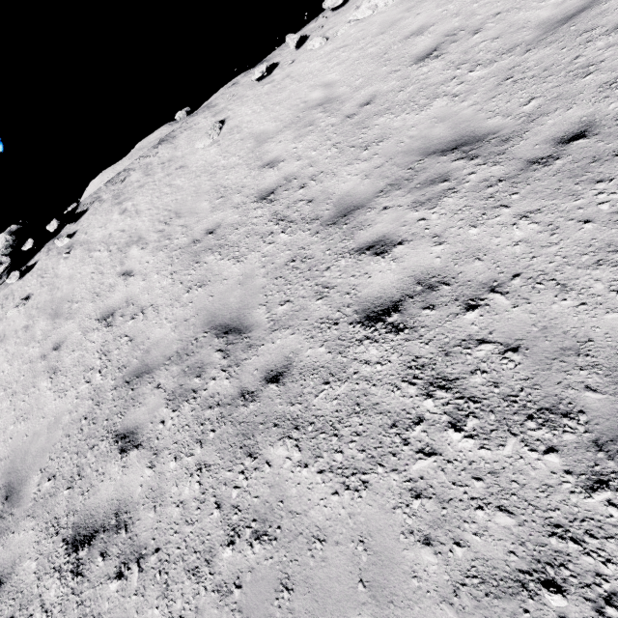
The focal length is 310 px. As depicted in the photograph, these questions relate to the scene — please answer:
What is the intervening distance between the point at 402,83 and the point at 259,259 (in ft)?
14.8

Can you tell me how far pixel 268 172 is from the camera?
22.1 feet

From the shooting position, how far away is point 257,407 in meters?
3.34

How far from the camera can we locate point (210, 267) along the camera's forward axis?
19.0 feet

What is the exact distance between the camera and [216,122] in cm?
951

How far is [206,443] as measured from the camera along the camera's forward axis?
3.38 metres

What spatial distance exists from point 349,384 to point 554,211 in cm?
251

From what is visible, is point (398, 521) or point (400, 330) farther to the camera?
point (400, 330)

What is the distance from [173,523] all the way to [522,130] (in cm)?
583

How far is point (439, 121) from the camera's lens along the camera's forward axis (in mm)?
4961

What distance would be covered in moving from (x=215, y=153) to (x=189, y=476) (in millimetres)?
8364

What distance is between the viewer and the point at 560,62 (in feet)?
13.4

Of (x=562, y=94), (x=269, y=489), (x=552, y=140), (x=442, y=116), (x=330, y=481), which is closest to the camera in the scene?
(x=330, y=481)

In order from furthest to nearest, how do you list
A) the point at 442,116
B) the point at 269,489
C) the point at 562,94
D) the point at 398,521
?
1. the point at 442,116
2. the point at 562,94
3. the point at 269,489
4. the point at 398,521

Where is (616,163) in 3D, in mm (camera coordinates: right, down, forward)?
(2813, -1329, 2826)

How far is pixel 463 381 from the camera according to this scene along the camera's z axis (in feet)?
8.00

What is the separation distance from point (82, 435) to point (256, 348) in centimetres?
315

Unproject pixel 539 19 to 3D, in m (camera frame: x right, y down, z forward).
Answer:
(3.67, -4.61, 4.93)

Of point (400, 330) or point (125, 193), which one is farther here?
point (125, 193)

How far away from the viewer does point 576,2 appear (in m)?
4.60

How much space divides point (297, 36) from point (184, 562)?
12.8 meters

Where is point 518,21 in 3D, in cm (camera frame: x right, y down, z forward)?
(349, -479, 516)
